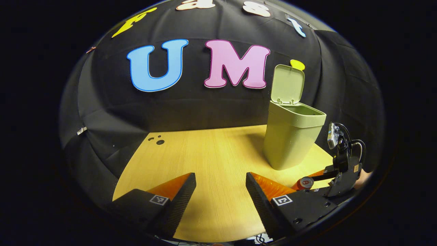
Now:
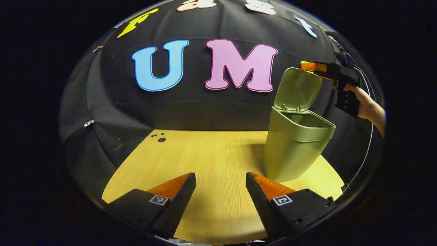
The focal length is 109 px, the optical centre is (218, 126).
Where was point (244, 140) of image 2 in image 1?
[242, 135]
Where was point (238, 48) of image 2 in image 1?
[235, 48]
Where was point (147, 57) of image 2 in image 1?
[145, 56]
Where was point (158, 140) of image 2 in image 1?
[156, 142]
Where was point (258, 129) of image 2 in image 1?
[254, 124]
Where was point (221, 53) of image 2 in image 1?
[220, 53]
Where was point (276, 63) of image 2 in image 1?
[269, 62]
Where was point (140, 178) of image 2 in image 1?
[147, 184]
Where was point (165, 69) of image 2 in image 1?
[163, 69]
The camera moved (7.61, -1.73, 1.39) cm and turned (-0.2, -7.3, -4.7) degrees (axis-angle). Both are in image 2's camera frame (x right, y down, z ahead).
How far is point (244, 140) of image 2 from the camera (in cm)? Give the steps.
In image 1: (242, 135)
Lens distortion: small
With the camera's turn undone = (242, 135) rotated by (0.2, 7.3, 4.7) degrees = (256, 138)
Shift in x = 256 - 244 = 12 px
Pixels from centre = 256 - 218 = 38 px
Depth = (focal length × move right - pixels from centre × move ahead) / shift = (109 × 7.61 - 38 × 1.39) / 12 = (829.49 - 52.82) / 12 = 776.67 / 12 = 64.7 cm
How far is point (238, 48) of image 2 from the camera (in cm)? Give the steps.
In image 1: (235, 48)
Lens distortion: too large to triangulate
Estimated depth ≈ 36.6 cm
